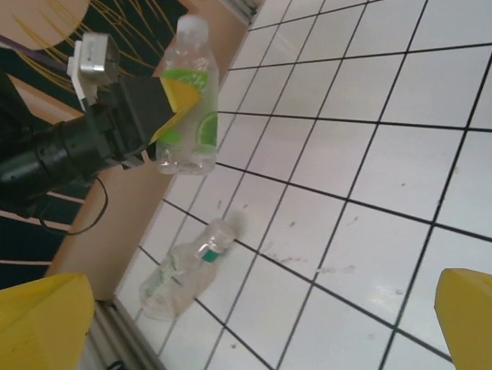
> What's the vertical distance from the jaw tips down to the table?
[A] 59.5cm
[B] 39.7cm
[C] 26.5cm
C
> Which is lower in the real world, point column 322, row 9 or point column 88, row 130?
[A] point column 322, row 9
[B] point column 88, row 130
A
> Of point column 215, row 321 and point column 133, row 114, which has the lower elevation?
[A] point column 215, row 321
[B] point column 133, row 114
A
